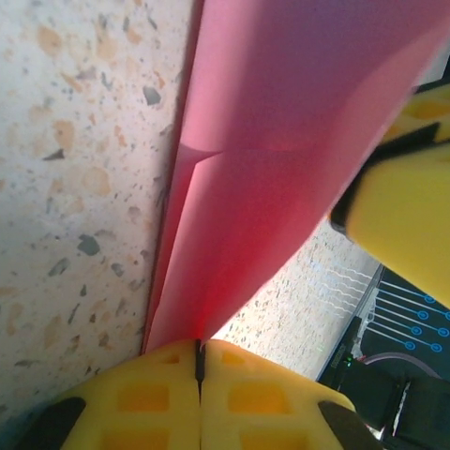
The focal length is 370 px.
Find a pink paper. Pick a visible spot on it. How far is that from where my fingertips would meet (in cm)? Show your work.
Where the fingertips would meet: at (200, 358), depth ~ 9.3 cm
Pink paper: at (301, 83), depth ~ 6.8 cm
Forward = object depth - fingertip depth = 6.8 - 9.3 = -2.5 cm
Right of the fingertips ~ 1.9 cm
Down from the fingertips ~ -6.1 cm
Straight-line distance = sqrt(forward**2 + right**2 + down**2) = sqrt((-2.5)**2 + 1.9**2 + (-6.1)**2) = 6.9 cm
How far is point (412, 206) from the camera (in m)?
0.060
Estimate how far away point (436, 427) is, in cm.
35.2
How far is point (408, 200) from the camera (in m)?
0.060
